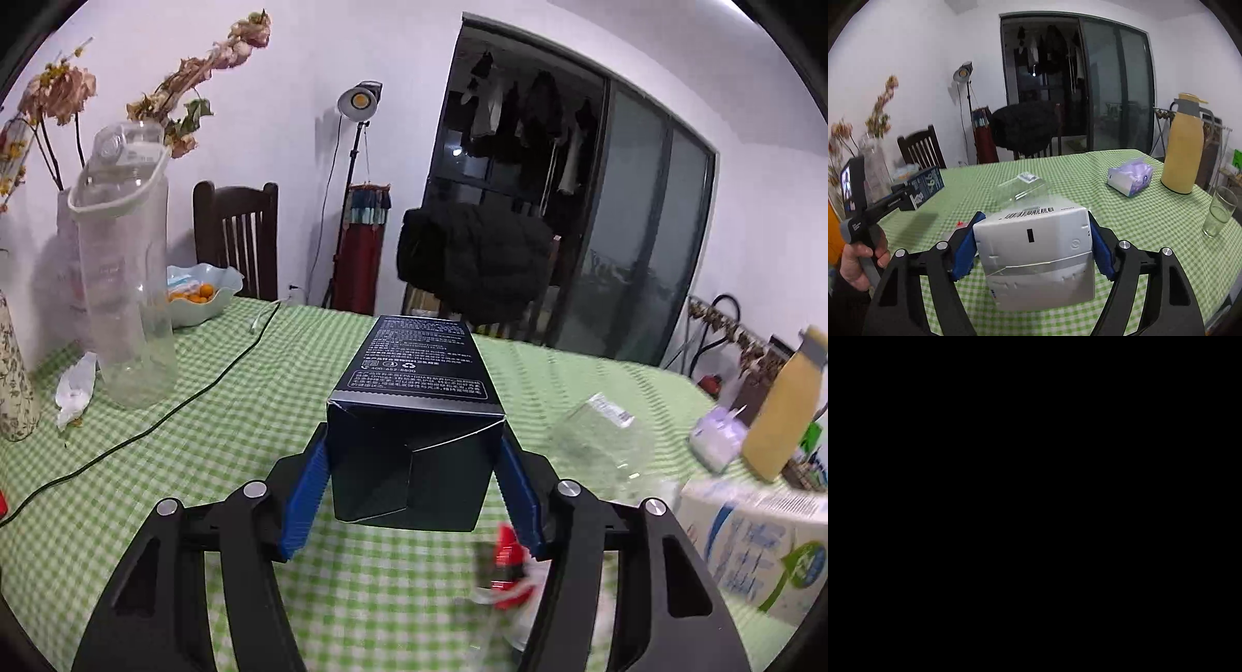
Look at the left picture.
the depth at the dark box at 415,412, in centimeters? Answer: 10.0 centimeters
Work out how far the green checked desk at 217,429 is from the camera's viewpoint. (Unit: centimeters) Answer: 26.7 centimeters
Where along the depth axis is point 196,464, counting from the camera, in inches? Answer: 8.8 inches
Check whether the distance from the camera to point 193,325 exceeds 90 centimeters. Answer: no
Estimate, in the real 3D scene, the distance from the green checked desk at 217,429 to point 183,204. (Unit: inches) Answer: 23.6 inches
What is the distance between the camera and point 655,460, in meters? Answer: 0.335 meters
